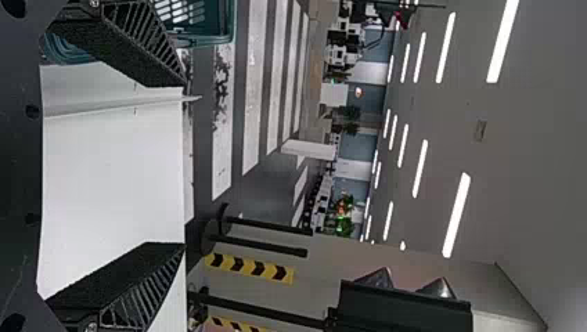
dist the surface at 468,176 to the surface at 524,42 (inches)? 64.0 inches
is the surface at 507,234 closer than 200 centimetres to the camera no
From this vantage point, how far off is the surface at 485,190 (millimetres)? 3347 millimetres
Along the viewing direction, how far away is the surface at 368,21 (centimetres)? 1051.5 centimetres
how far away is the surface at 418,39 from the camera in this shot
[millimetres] 8286 millimetres
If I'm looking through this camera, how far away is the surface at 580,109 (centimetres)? 214.5 centimetres
